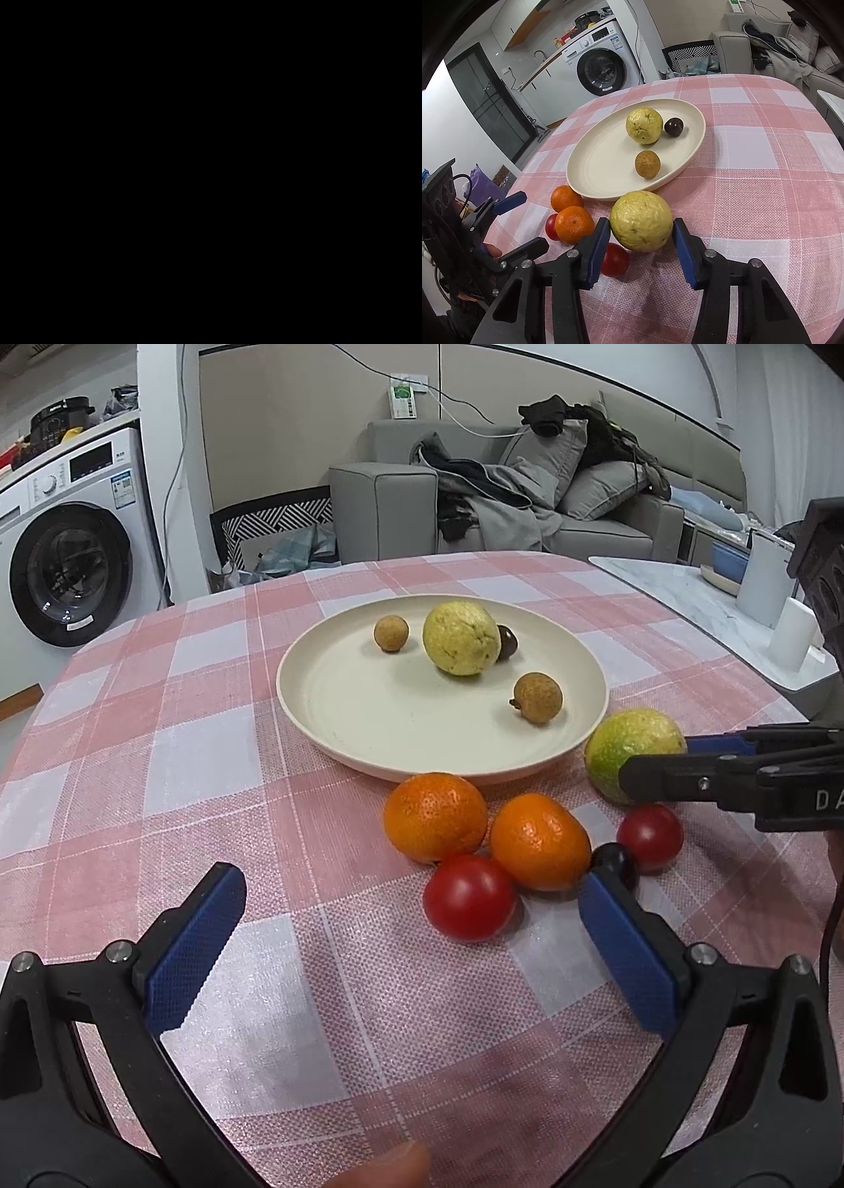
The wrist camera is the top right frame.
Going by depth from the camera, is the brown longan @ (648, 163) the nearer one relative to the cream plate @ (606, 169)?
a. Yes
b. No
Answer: a. Yes
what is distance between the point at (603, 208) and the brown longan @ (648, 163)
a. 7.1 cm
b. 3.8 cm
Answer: a. 7.1 cm
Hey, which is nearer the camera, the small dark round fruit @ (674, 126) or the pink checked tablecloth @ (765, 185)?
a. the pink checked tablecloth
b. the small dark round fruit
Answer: a. the pink checked tablecloth
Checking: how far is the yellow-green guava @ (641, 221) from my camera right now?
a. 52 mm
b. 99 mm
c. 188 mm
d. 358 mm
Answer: b. 99 mm
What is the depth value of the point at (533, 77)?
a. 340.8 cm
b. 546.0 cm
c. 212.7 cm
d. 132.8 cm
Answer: d. 132.8 cm
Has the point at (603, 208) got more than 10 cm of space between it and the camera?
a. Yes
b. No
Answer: a. Yes
